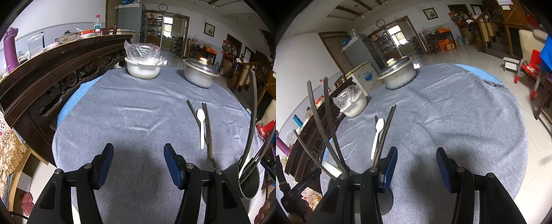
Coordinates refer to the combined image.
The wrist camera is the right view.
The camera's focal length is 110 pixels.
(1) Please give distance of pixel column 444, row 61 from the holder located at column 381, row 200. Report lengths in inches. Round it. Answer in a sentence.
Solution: The actual distance between pixel column 444, row 61 and the holder located at column 381, row 200 is close to 110 in.
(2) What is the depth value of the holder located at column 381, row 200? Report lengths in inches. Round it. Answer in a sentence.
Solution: The holder located at column 381, row 200 has a depth from the camera of 5 in.
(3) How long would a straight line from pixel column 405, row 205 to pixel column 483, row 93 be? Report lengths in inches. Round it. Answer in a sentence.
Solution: The actual distance between pixel column 405, row 205 and pixel column 483, row 93 is close to 12 in.
